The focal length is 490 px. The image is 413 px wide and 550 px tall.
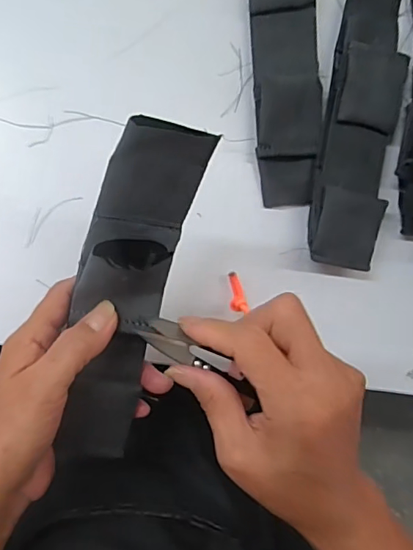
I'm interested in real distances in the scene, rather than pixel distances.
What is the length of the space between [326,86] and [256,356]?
23.0 centimetres

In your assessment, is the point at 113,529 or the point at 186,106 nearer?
the point at 113,529

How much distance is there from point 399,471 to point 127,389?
3.827 feet

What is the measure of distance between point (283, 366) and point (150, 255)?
7.8 cm

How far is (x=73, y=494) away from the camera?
0.325 metres

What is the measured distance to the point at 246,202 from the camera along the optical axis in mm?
365

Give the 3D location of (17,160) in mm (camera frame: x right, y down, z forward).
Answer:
(-137, -80, 332)

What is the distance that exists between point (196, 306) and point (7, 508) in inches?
7.35

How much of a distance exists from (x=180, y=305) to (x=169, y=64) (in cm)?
17.2

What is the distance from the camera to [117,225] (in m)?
0.241

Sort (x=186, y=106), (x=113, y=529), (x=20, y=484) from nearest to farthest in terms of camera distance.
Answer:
(x=20, y=484)
(x=113, y=529)
(x=186, y=106)

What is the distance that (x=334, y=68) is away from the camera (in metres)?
0.369

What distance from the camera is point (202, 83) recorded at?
361mm

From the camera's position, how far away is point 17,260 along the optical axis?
33.3 cm

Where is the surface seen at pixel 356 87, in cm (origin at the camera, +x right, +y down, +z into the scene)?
(9.4, -12.4, 36.1)

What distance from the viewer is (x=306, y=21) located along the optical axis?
368 mm

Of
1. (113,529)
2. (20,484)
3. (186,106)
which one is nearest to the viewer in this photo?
(20,484)

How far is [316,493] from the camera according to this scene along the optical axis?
0.237 m

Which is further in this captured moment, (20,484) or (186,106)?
(186,106)

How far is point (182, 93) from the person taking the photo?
0.358 meters

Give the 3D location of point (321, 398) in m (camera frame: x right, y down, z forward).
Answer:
(0.045, 0.054, 0.220)

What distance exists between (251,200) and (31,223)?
160mm
